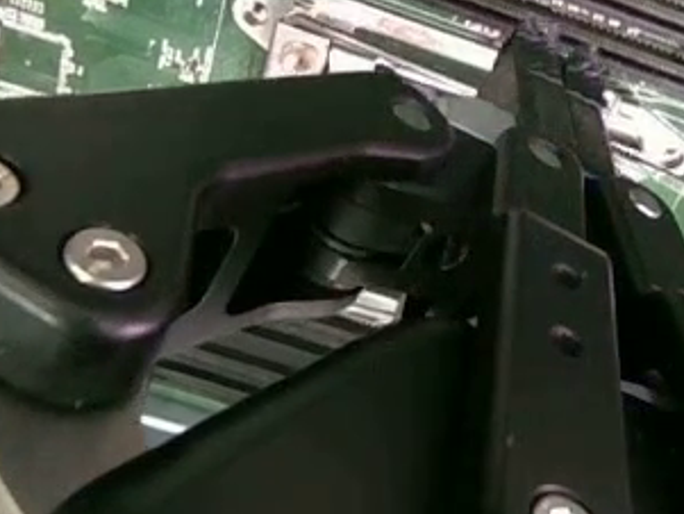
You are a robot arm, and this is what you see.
Determine whether the point at column 132, row 185 is positioned at a distance of less than 50 mm from the camera.
No
How far into the scene is the point at column 387, row 3, counting from the camera?
Roughly 180 mm
Need depth of the point at column 566, row 392 from the camera.
Roughly 75 mm
Find the distance between the point at column 196, row 39 and the camera.
Roughly 194 mm
